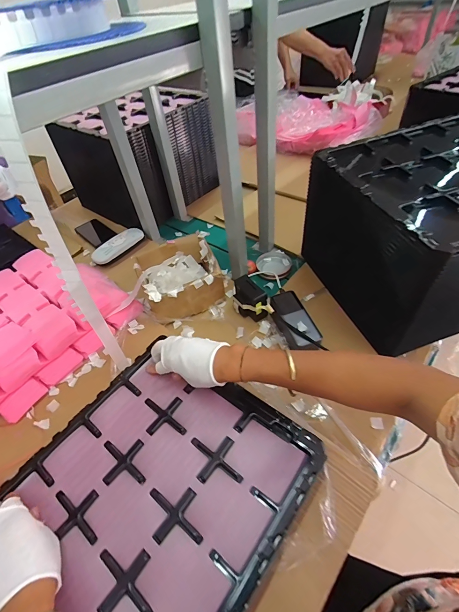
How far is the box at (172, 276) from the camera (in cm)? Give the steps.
Edges: (145, 304), (226, 277)
Physical size ≈ 19.0 cm
Apparent size = sqrt((226 - 145)^2 + (304 - 277)^2) = 85 px
Focal length ≈ 310 px
Distance = focal length * physical size / apparent size = 310 * 19.0 / 85 = 69.3 cm
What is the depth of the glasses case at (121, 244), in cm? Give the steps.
Edges: (94, 262), (141, 230)
Physical size ≈ 16.0 cm
Apparent size = sqrt((141 - 94)^2 + (262 - 230)^2) = 57 px
Distance = focal length * physical size / apparent size = 310 * 16.0 / 57 = 87.0 cm
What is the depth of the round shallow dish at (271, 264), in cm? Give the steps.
Edges: (255, 264), (292, 264)
Physical size ≈ 9.1 cm
Apparent size = 292 - 255 = 37 px
Distance = focal length * physical size / apparent size = 310 * 9.1 / 37 = 76.2 cm
